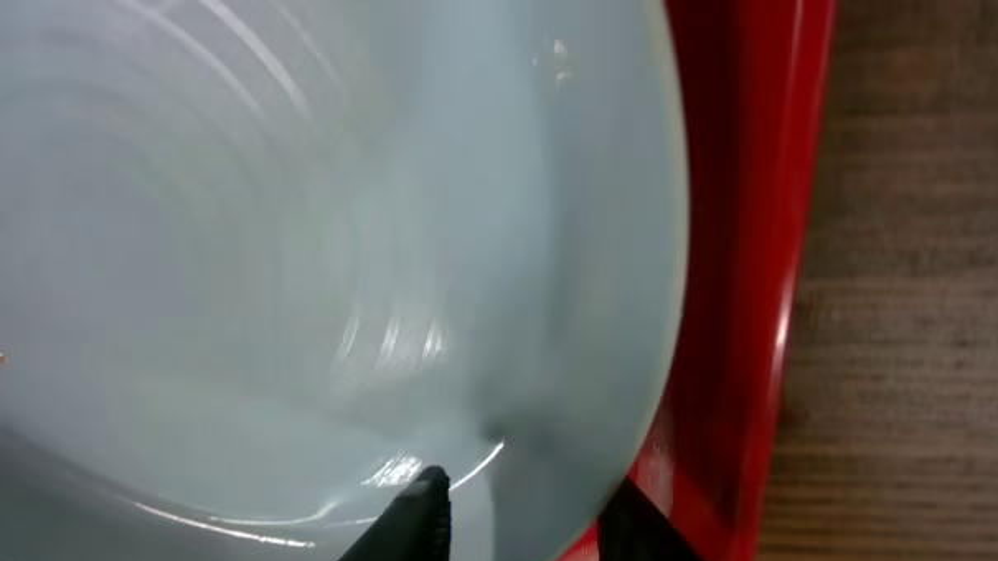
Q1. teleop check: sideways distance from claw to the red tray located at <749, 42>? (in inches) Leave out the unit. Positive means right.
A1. 1.2

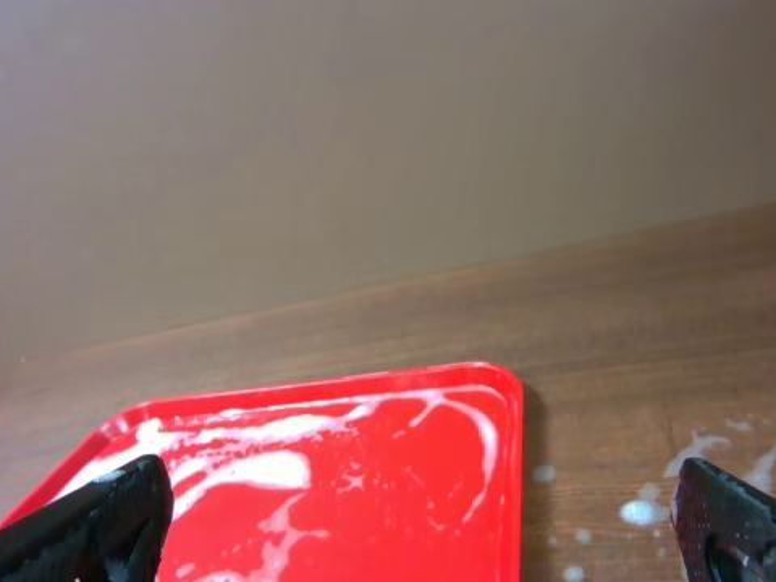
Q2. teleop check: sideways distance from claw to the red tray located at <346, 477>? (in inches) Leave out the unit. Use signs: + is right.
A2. -2.1

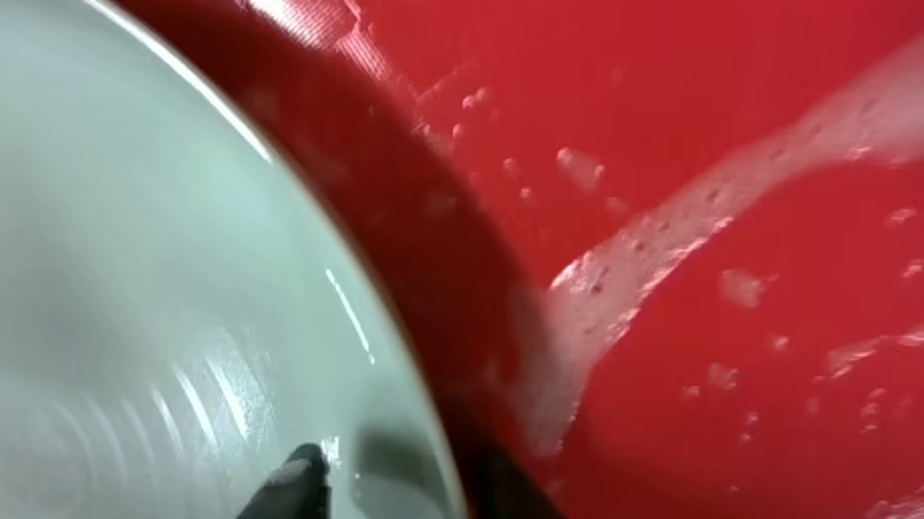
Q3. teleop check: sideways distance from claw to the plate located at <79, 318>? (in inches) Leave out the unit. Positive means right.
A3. -2.2

